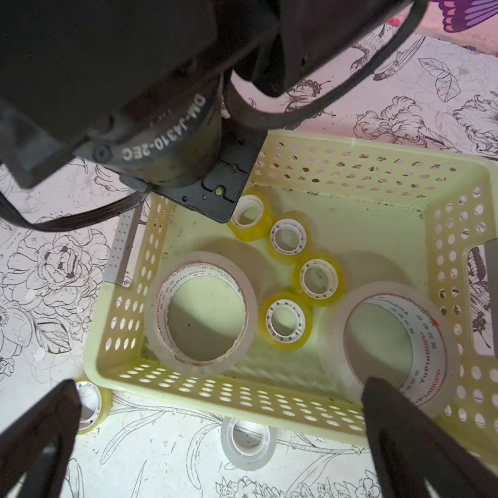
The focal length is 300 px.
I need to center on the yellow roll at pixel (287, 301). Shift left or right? right
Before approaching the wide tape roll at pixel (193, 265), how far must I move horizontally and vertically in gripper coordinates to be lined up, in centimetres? 2.8cm to the left and 5.9cm down
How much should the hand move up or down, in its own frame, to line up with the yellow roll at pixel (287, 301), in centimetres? 9.3cm down
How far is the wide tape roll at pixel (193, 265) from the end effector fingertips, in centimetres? 17.6cm
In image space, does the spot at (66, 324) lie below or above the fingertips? above
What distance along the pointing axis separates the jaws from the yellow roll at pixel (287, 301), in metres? 0.160m
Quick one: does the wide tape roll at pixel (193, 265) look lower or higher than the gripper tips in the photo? higher
